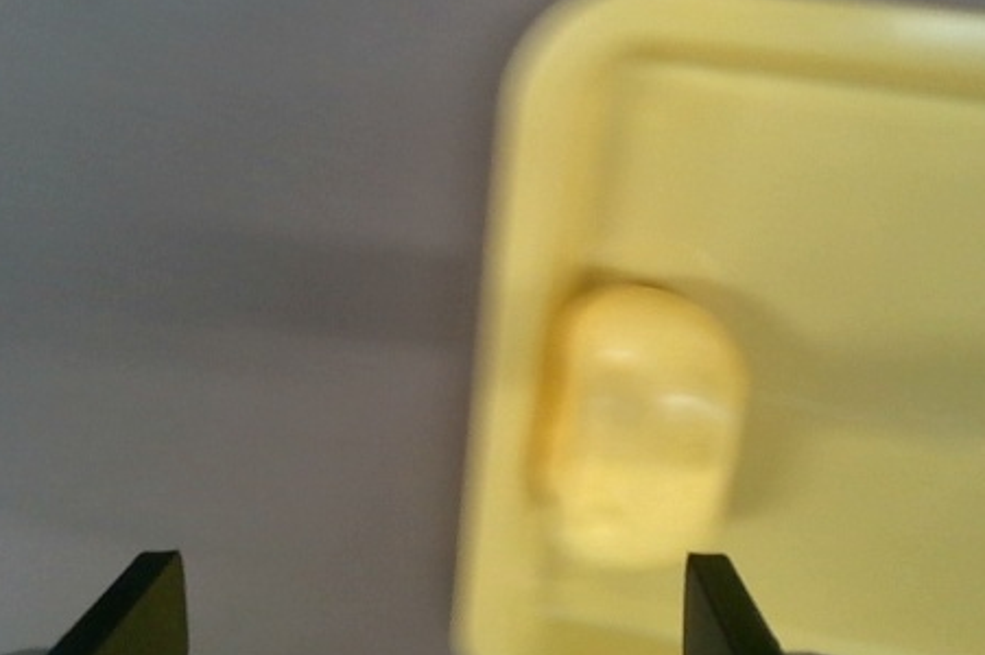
How wide does the hand have to open to take the pale-yellow potato? Answer in a sentence.
To grasp the pale-yellow potato, the gripper must open about 6.5 centimeters.

how far the tray seen at (920, 193) from the pale-yellow potato seen at (643, 422)
Answer in a sentence.
The estimated distance from the pale-yellow potato to the tray is 10.6 centimeters.

Where along the depth axis is the tray, counting from the camera? Answer in a sentence.
The picture puts the tray at a depth of 24.8 centimeters.

